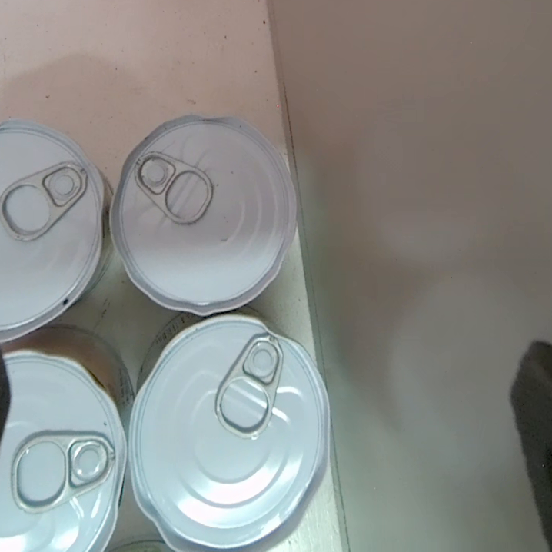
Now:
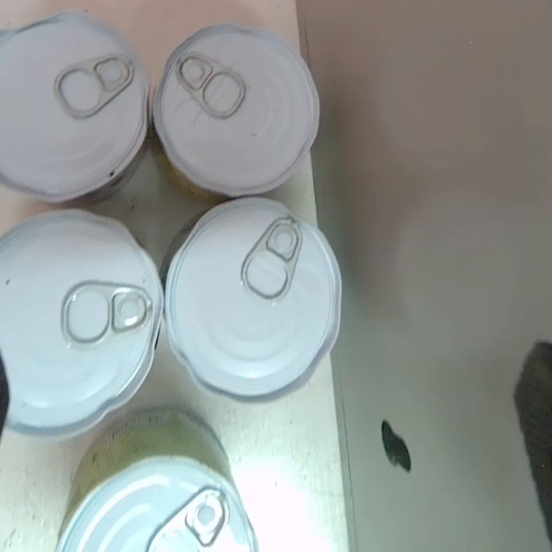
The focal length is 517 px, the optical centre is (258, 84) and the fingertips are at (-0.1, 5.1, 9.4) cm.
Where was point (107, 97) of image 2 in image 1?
[57, 213]
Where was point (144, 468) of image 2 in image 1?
out of view
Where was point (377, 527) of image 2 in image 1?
out of view
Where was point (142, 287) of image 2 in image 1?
[103, 432]
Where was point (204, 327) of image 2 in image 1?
[174, 473]
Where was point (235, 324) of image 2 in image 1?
[210, 465]
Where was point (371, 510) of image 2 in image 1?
out of view
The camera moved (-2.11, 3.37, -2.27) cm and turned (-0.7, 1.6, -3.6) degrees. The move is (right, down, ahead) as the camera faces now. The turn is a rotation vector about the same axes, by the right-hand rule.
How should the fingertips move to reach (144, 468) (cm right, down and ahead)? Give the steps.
In image 1: out of view, so can't triangulate
Depth ≈ 19.1 cm
Right of the camera ≈ -4.3 cm
Down from the camera ≈ 13.3 cm
From the fingertips = (right, down, depth) − fingertips = (-4.3, 13.3, 19.1) − (-0.1, 5.1, 9.4) = (-4.2, 8.2, 9.7) cm
Is that point where the fingertips would close? no
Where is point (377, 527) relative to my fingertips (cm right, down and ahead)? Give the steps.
In image 1: out of view, so can't triangulate
Depth ≈ 22.2 cm
Right of the camera ≈ 5.1 cm
Down from the camera ≈ 17.8 cm
From the fingertips = (right, down, depth) − fingertips = (5.1, 17.8, 22.2) − (-0.1, 5.1, 9.4) = (5.2, 12.7, 12.8) cm
Is that point where the fingertips would close? no
